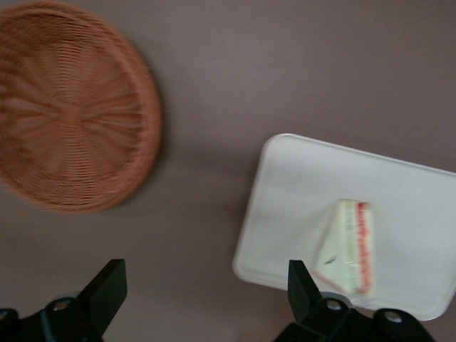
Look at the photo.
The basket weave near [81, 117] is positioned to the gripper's left.
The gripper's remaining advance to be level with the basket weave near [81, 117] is 289 mm.
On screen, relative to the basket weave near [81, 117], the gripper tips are lower.
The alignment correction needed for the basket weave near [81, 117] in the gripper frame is 219 mm left and 96 mm up.
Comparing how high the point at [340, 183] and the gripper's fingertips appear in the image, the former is higher.
